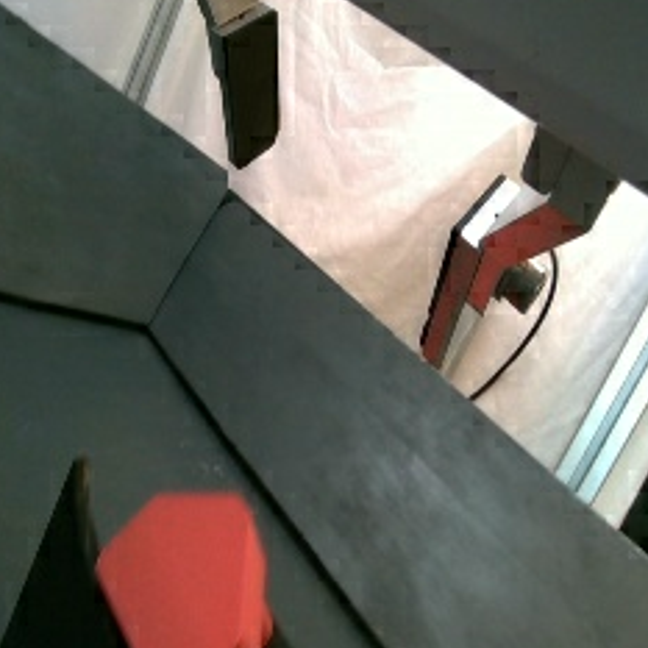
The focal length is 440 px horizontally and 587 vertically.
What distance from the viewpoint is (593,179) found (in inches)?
3.36

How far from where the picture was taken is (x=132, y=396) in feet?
1.27

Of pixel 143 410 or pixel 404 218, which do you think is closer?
pixel 143 410

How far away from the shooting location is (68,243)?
41.9 centimetres

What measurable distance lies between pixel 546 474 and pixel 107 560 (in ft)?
1.27

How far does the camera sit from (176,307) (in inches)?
20.19

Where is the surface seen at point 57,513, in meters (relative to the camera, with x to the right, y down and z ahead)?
(-0.108, 0.058, 0.172)

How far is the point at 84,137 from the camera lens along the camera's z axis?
17.53 inches

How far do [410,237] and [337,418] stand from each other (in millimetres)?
249

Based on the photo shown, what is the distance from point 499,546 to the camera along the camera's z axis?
0.37 metres

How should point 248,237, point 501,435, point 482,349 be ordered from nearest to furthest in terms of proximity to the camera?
point 501,435
point 482,349
point 248,237

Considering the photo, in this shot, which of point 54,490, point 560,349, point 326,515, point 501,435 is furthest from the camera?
point 560,349

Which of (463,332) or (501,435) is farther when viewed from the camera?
(463,332)

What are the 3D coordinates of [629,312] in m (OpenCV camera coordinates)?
(0.331, -0.009, 0.479)

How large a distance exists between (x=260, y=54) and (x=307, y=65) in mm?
638

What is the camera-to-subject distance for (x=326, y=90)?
699 millimetres

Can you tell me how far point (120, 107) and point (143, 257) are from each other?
0.13 metres

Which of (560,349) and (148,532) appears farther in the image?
(560,349)

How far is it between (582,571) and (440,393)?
164mm

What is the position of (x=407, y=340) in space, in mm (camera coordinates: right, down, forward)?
(109, 16, 578)

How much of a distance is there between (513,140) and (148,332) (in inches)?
19.00

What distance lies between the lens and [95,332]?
43.2 centimetres

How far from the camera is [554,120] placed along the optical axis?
0.227 ft
